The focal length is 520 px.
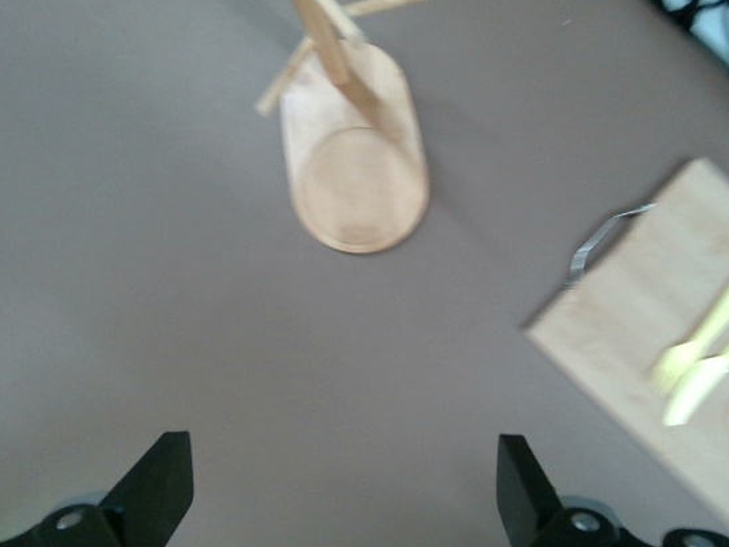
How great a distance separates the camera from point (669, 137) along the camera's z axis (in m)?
0.509

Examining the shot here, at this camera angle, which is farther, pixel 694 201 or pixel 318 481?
pixel 318 481

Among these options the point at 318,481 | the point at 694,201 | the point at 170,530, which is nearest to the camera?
the point at 170,530

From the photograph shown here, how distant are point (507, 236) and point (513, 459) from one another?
41.6 centimetres

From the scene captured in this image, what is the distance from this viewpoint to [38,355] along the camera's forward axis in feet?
1.886

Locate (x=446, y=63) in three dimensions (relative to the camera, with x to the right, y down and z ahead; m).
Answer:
(0.085, -0.215, 0.528)

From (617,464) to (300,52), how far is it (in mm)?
496

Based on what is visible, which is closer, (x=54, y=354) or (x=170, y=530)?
(x=170, y=530)

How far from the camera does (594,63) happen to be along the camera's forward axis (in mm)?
514

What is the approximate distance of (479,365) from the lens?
20.95 inches

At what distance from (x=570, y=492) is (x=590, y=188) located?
12.26 inches

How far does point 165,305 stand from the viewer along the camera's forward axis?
56.0cm

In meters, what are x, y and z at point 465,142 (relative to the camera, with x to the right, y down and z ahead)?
(0.104, -0.134, 0.528)

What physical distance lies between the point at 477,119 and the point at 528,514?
1.527ft

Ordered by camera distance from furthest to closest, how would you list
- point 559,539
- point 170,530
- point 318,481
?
point 318,481, point 170,530, point 559,539

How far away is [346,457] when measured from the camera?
54.7cm

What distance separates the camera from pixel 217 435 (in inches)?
22.00

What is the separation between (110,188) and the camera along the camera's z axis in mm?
562

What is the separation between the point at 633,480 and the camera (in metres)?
0.521

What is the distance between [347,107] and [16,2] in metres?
0.385

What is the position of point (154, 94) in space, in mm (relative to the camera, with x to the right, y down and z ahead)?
(-224, -191, 555)

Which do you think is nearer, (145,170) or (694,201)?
(694,201)

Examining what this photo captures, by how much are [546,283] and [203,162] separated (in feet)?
1.244
